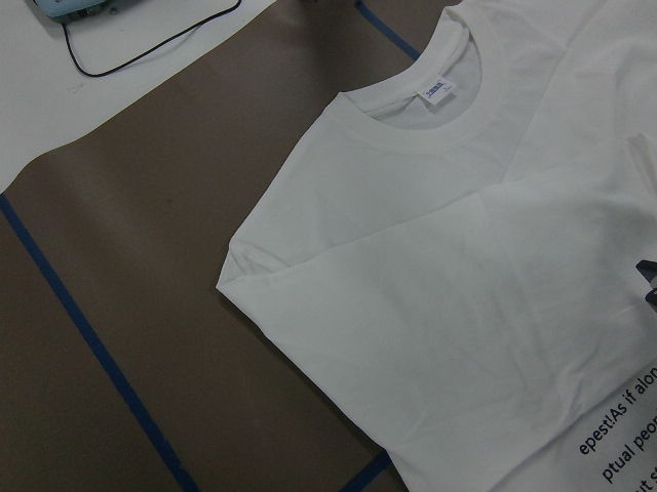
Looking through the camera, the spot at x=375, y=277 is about 16 inches away.
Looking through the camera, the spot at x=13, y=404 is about 15 inches away.
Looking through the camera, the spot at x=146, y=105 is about 19 inches away.
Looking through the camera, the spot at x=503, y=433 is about 14 inches away.
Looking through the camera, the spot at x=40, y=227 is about 17 inches away.
